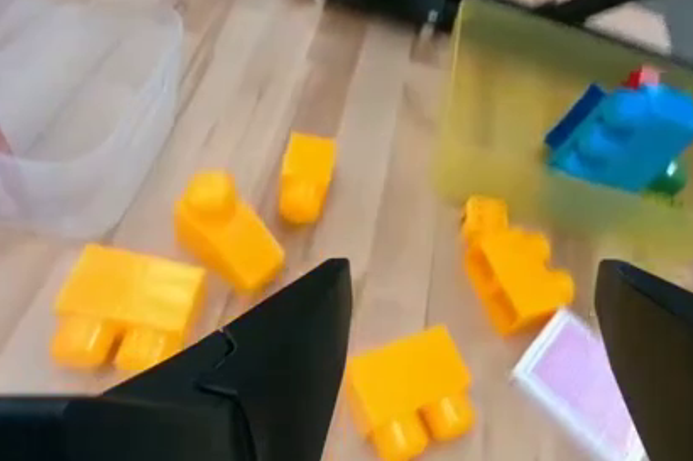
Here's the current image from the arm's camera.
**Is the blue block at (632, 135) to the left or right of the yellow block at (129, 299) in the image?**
right

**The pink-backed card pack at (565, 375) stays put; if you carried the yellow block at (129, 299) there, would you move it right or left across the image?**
right

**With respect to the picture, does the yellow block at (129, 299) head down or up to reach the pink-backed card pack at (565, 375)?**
down

